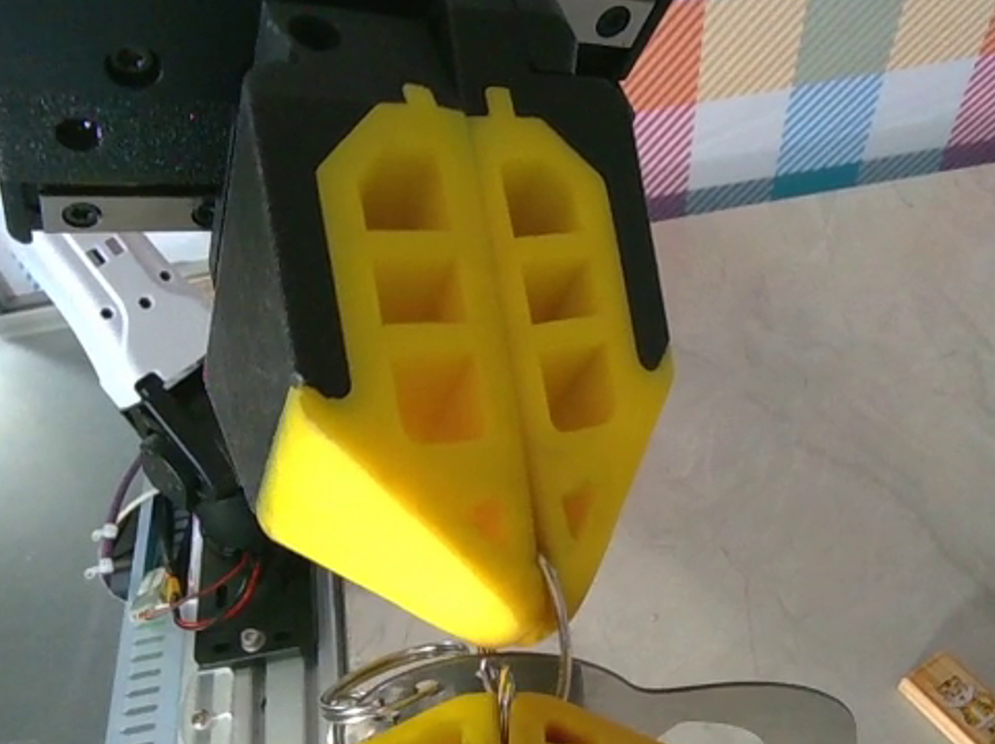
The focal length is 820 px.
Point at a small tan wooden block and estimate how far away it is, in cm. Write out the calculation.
Pixel: (967, 718)
Endpoints: (947, 738), (993, 693)
Apparent span = √((993 - 947)² + (738 - 693)²) = 64 px
Physical span ≈ 3.3 cm
Distance from the camera = focal length × physical span / apparent span = 820 × 3.3 / 64 = 42.3 cm
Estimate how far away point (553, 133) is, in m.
0.10
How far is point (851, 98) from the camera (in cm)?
73.5
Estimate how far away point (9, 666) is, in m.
0.48
